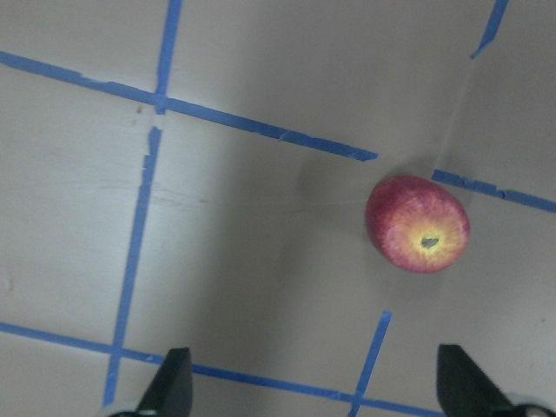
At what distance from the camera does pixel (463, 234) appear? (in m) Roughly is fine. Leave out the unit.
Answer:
0.30
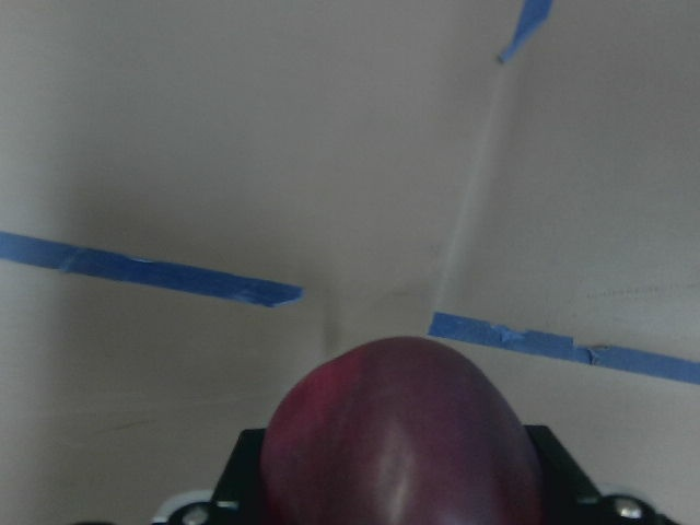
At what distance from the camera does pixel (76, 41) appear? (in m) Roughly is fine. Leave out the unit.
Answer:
0.16
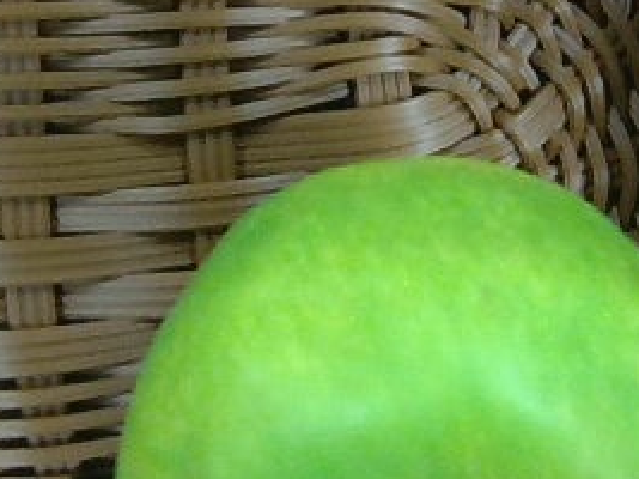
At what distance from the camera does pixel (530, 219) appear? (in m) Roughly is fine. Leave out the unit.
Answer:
0.14
